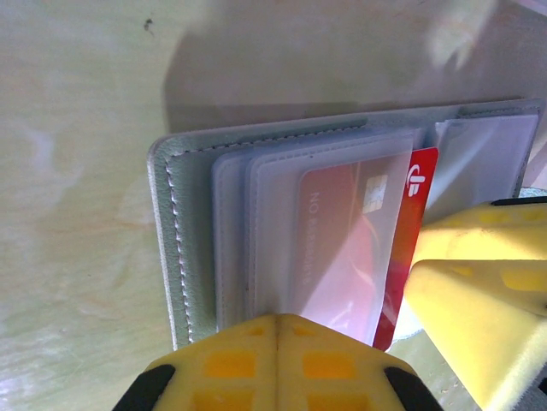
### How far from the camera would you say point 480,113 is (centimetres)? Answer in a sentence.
Along the camera's viewing axis, point 480,113 is 12.2 cm out.

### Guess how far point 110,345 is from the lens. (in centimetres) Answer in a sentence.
The distance between the lens and point 110,345 is 7.9 cm.

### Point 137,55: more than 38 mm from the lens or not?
Yes.

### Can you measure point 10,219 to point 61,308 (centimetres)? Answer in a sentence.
The straight-line distance between point 10,219 and point 61,308 is 2.2 cm.

